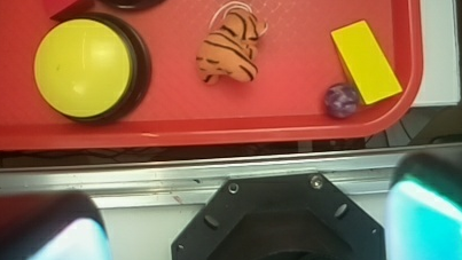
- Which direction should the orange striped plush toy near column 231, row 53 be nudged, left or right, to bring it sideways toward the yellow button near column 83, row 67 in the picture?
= left
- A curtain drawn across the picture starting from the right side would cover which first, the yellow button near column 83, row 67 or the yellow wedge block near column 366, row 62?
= the yellow wedge block
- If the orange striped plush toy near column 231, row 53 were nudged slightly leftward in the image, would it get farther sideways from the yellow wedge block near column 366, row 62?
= yes
